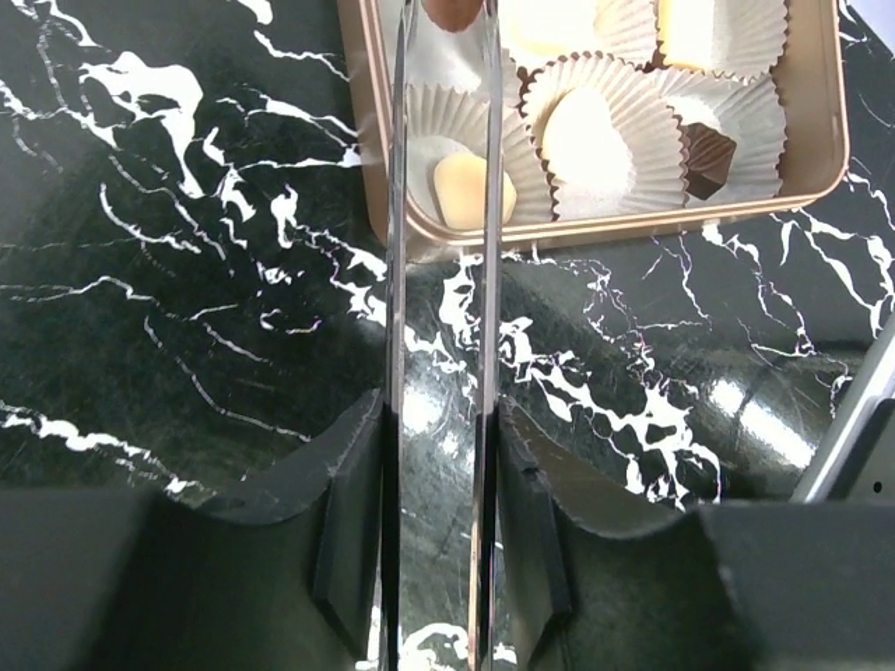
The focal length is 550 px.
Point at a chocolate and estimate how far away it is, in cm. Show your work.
Position in the image: (709, 150)
Opposite edges: (709, 128), (713, 195)
Size in pixels = sqrt((713 - 709)**2 + (195 - 128)**2) = 67 px
Physical size ~ 3.0 cm
Depth = focal length * physical size / size in pixels = 550 * 3.0 / 67 = 24.6 cm
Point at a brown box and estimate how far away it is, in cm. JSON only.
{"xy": [808, 70], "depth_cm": 21.9}
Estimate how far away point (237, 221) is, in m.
0.210
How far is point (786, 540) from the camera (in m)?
0.032
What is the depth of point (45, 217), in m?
0.193
